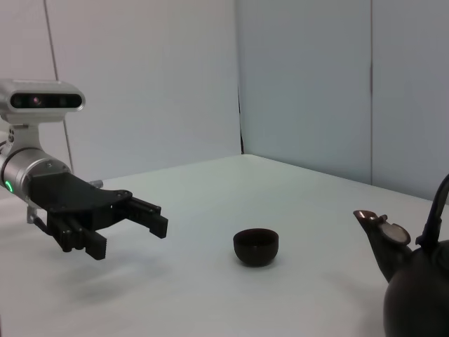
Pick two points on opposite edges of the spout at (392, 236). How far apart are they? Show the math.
True span ≈ 2.8 cm
Opposite edges: (371, 247), (406, 230)
Span in the image = √((406 − 371)² + (247 − 230)²) = 39 px
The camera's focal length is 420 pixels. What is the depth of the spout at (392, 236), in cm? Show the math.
Distance = focal length × true span ÷ span in the image = 420 × 2.8 ÷ 39 = 30.2 cm
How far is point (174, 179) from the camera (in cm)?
85.6
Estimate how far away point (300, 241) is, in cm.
52.3
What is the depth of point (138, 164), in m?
0.927
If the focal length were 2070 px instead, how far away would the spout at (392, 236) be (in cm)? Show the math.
Distance = focal length × true span ÷ span in the image = 2070 × 2.8 ÷ 39 = 148.6 cm
